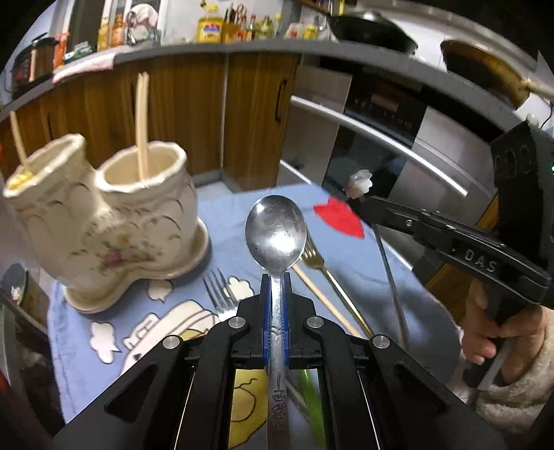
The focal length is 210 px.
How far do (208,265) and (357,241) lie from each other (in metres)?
0.200

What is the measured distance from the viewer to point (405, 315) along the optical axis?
20.3 centimetres

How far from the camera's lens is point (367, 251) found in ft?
0.896

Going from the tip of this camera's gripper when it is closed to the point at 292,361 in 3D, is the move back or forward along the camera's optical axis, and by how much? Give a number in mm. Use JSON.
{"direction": "back", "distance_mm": 63}

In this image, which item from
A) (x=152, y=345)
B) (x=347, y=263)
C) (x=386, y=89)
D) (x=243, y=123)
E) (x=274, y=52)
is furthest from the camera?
(x=243, y=123)

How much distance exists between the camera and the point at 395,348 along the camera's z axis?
0.060m

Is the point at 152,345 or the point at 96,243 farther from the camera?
the point at 152,345

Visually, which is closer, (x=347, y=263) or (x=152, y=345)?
(x=152, y=345)

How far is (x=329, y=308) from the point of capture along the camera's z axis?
20.5cm

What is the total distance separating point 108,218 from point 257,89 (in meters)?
0.752

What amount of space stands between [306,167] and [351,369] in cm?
63.0

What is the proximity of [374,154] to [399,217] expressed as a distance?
0.377m

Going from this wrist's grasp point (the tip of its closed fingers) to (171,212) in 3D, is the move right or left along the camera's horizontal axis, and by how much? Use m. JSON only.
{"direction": "left", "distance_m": 0.081}

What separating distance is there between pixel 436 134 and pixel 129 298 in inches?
21.35

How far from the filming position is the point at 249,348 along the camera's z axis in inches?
2.78

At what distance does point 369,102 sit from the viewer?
0.391 metres

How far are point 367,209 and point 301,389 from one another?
157mm

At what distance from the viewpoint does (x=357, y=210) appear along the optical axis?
158 mm

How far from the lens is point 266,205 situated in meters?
0.140

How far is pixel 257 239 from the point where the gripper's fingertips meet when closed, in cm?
3.0

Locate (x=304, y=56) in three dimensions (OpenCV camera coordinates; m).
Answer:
(0.081, -0.515, 0.479)

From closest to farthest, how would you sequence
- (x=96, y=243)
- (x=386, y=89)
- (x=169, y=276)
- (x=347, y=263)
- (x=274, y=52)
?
(x=96, y=243), (x=169, y=276), (x=347, y=263), (x=386, y=89), (x=274, y=52)

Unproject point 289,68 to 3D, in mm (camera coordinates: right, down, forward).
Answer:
(38, -488, 516)

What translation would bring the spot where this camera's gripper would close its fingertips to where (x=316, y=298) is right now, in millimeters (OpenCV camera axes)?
(41, 39, 83)

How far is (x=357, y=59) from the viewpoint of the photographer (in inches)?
12.98

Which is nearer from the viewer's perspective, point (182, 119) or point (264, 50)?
point (264, 50)

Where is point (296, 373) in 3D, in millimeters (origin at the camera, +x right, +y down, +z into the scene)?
(17, 125, 153)
